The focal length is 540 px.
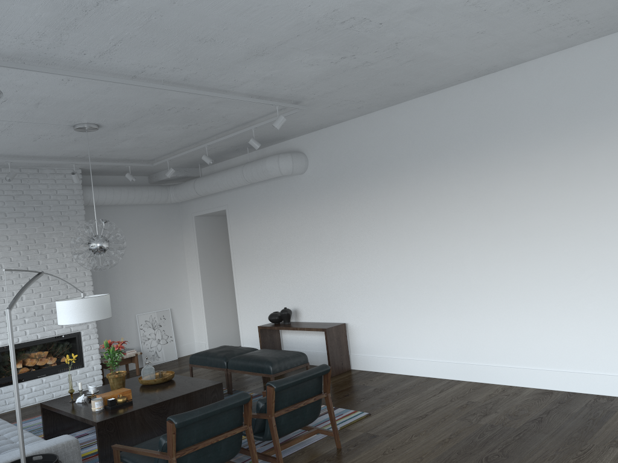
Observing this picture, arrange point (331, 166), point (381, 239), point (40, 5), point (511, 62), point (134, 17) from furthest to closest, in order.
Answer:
point (331, 166), point (381, 239), point (511, 62), point (134, 17), point (40, 5)

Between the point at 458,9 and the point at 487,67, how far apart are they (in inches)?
64.0

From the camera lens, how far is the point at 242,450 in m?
4.26

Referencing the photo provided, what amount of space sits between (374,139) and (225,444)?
4.11 m

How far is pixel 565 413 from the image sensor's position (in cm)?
457

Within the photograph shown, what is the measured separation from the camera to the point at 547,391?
522 centimetres

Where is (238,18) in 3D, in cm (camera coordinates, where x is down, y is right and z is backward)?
(-141, -47, -354)

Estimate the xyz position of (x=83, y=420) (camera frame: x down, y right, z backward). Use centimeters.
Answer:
(167, -199, -472)

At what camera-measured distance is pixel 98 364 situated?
784cm

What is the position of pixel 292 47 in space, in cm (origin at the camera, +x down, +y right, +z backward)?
(-143, -13, -416)

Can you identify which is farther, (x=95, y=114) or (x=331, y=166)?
(x=331, y=166)

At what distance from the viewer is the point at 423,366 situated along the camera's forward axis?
627cm

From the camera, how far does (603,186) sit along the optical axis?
4.83 metres

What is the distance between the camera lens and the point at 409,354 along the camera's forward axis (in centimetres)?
642

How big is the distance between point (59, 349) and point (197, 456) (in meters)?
4.76

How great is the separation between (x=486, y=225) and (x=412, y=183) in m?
1.02

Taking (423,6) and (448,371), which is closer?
(423,6)

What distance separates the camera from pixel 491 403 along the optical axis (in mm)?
5057

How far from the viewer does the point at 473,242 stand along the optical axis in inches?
226

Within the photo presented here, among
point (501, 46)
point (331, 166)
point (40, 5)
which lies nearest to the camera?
point (40, 5)

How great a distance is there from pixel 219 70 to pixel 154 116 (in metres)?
1.45

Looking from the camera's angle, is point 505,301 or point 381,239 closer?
point 505,301

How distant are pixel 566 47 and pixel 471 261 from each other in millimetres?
2272
